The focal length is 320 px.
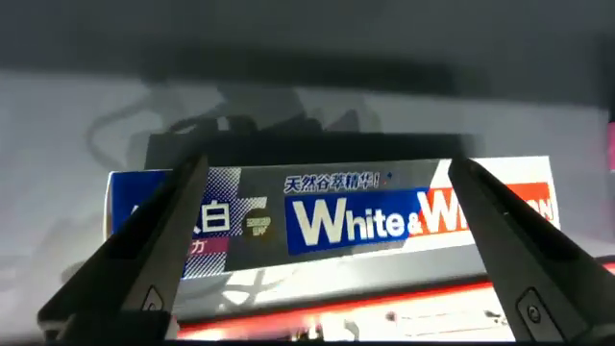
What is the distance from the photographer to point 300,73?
194 mm

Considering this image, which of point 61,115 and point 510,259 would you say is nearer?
point 510,259

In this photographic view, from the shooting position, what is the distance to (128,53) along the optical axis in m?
0.165

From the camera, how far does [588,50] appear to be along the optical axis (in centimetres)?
25.6

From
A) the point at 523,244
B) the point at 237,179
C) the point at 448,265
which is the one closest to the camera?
the point at 523,244

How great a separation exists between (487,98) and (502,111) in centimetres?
1.6

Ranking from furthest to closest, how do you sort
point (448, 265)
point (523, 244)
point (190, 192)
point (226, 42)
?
point (448, 265) → point (226, 42) → point (190, 192) → point (523, 244)

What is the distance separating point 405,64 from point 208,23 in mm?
127

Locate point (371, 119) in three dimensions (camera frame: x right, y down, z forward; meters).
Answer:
(0.043, -0.039, 0.209)

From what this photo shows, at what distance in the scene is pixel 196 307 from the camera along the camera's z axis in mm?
182

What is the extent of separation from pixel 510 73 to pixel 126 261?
0.270 meters

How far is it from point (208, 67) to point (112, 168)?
7.4cm

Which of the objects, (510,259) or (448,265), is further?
(448,265)

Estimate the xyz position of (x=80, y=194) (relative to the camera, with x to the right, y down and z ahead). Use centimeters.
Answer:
(-11.2, 0.8, 15.7)

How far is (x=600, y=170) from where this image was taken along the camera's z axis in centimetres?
26.2

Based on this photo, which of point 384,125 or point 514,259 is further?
point 384,125

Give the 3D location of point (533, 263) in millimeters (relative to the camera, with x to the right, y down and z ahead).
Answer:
(58, 22, 80)

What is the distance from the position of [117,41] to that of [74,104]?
0.039 meters

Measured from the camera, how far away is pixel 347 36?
20.1 centimetres

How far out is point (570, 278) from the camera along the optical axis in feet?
0.245

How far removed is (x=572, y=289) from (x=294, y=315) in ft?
0.512

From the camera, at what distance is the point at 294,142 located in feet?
0.640

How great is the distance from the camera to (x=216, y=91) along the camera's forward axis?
18.0 cm
